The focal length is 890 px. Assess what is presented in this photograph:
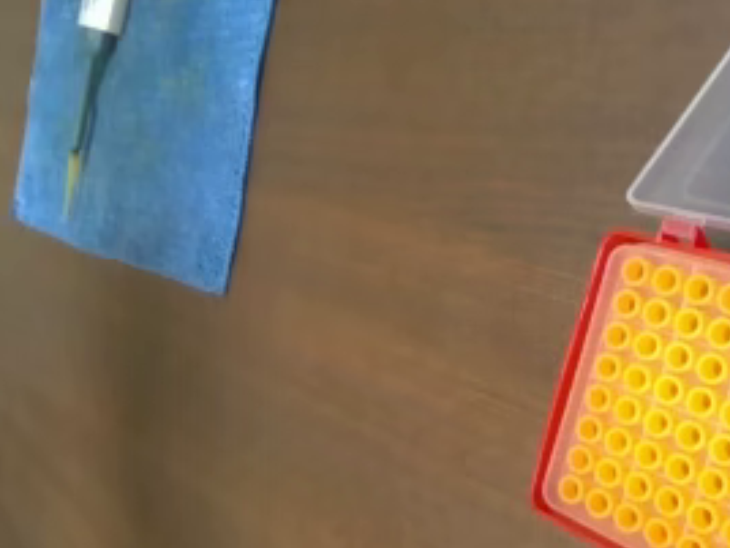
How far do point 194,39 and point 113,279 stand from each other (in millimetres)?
162

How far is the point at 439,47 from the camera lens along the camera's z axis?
38.6cm

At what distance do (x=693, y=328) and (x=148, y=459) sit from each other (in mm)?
369

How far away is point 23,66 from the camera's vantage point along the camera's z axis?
2.314 ft

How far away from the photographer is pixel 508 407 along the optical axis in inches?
13.53

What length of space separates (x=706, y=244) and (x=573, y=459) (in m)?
0.068

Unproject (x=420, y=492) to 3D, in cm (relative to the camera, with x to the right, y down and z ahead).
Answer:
(2.2, 9.1, 37.0)

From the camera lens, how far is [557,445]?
25.9 cm

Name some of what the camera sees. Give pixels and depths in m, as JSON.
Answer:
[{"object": "cloth", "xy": [186, 72], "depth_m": 0.524}]

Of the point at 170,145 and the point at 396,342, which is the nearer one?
the point at 396,342

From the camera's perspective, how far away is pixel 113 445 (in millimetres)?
552

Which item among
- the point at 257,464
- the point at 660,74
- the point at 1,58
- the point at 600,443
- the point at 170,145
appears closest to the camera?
the point at 600,443

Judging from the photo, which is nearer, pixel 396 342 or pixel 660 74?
pixel 660 74

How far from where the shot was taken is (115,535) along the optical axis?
1.774 feet

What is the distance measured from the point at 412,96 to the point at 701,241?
7.17 inches

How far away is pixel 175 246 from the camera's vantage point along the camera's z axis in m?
0.517

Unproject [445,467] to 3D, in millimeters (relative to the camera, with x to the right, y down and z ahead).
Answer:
(32, 79, 362)

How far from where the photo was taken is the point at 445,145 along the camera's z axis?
0.379 meters
